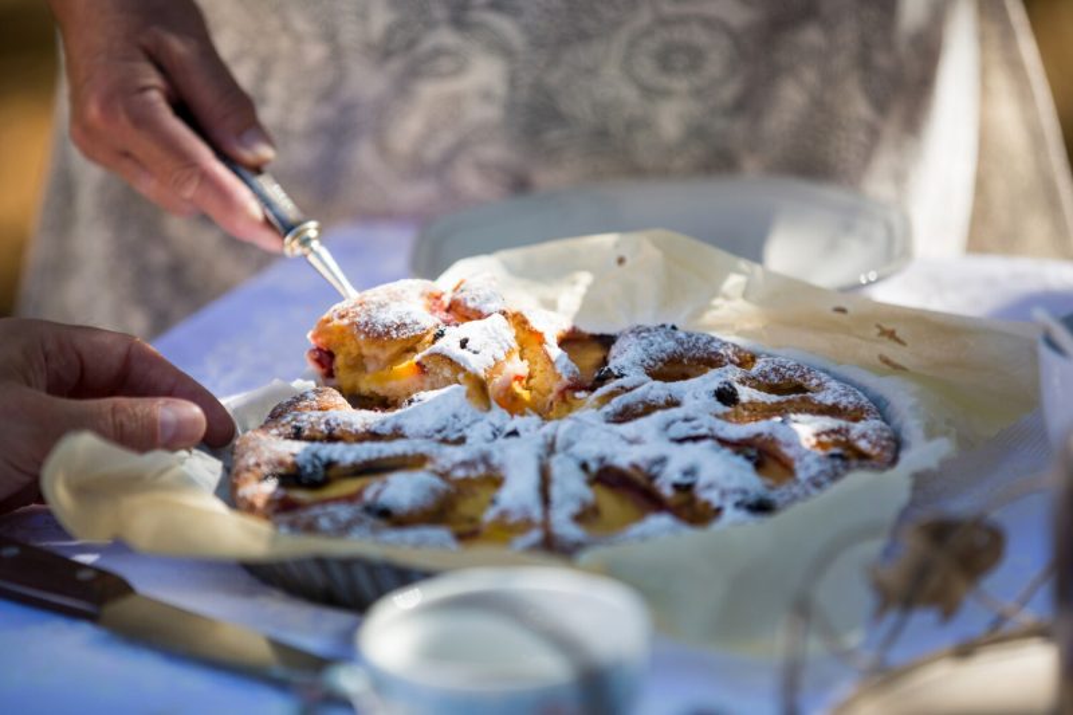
d(the white bowl at (506, 643), the baked cake at (538, 431)) = 22 cm.
camera-to-white bowl distance = 55 cm.
the baked cake at (538, 431) z-depth = 77 cm.
